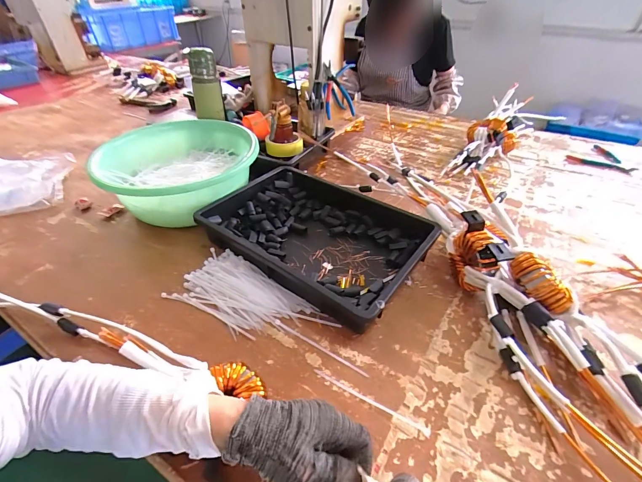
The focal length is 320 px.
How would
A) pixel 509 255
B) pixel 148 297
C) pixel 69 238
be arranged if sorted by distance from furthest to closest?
pixel 69 238 → pixel 148 297 → pixel 509 255

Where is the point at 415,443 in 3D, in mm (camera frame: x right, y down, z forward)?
(102, 219, 347)

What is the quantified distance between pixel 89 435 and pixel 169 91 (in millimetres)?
1283

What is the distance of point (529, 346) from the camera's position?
1.422ft

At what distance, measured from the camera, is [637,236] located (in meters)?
0.615

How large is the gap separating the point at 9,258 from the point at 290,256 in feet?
1.601

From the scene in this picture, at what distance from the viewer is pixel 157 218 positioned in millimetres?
607

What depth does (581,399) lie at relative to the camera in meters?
0.382

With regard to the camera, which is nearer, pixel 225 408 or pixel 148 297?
pixel 225 408

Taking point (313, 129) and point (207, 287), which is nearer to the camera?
point (207, 287)

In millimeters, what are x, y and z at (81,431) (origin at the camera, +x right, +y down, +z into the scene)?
(-214, 170, 287)

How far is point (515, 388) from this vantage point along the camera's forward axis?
39.2cm

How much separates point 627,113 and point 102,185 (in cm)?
276.2

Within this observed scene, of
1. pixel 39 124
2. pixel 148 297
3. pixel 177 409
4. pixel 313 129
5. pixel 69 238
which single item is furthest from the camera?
pixel 39 124

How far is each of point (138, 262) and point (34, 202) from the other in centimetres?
32.8

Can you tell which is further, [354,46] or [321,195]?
[354,46]

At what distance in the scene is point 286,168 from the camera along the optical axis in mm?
697

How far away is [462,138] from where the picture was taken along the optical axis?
3.272 feet

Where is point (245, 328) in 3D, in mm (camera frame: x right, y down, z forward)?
(-106, 124, 455)

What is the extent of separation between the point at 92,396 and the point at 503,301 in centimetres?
49.2

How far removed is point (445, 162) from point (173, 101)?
963 mm

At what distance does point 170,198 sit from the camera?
0.542 metres

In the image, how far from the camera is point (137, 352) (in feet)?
1.217
